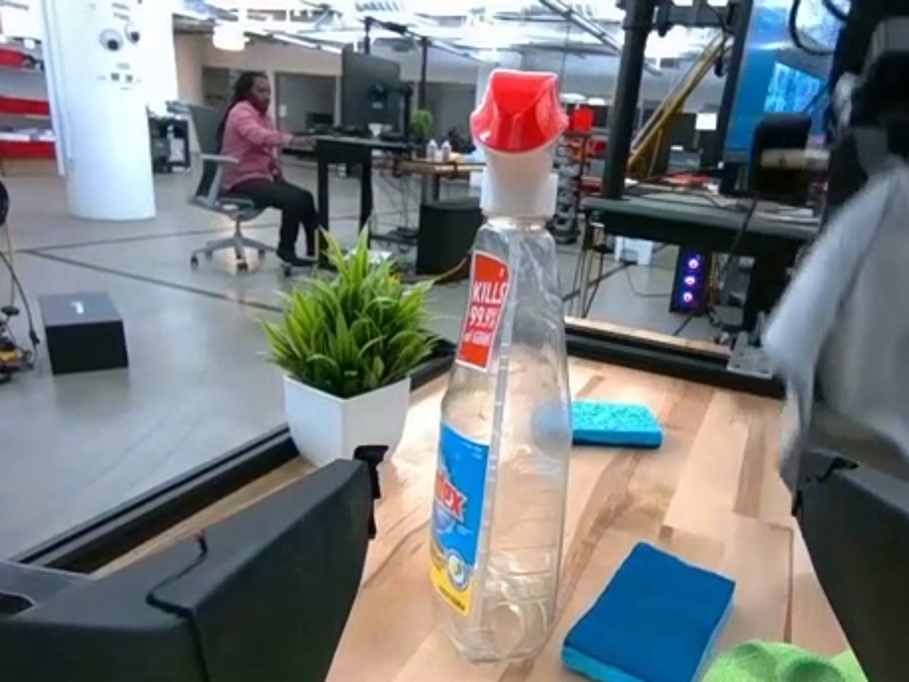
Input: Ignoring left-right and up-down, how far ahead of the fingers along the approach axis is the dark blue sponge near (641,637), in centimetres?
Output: 15.8 centimetres
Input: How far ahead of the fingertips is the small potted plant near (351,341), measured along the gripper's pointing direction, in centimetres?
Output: 31.3 centimetres
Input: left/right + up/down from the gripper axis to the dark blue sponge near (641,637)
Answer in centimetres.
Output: right by 4.4 centimetres / down by 18.2 centimetres
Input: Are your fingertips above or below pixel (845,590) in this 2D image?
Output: above
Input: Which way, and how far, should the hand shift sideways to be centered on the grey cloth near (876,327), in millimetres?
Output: right by 120 millimetres
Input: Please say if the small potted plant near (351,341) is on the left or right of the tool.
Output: left
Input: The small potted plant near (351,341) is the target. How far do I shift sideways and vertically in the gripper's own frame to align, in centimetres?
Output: left by 13.2 centimetres / down by 7.7 centimetres
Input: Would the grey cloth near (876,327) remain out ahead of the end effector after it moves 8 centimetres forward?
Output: yes
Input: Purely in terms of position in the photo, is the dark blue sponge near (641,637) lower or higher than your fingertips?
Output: lower
